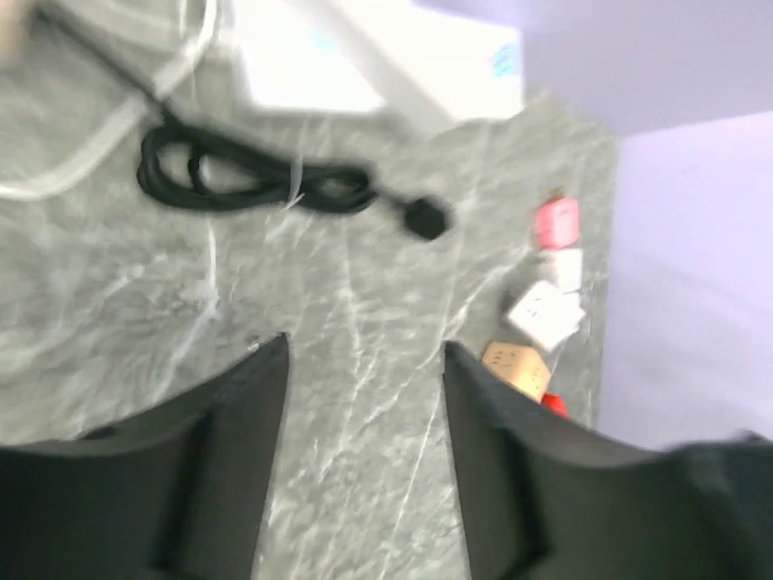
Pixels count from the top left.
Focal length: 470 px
1. If the two objects were slid sideways until they lined up along the camera's line of sight, which would be blocked from view, the cream power strip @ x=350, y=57 or the small white socket block @ x=544, y=314?
the small white socket block
2. Measuring sideways from the small white socket block @ x=544, y=314, which edge of the frame, left or right, could a ruler reach only in the longest distance?
left
3. If this scene were split into depth-ordered layers for compositing, would the layer for the small white socket block @ x=544, y=314 sit below the layer for the cream power strip?
yes
4. If the cream power strip and the small white socket block @ x=544, y=314 were swept leftward together in the camera's view, which of the small white socket block @ x=544, y=314 or the cream power strip would be at the back, liable to be bumped from behind?
the small white socket block
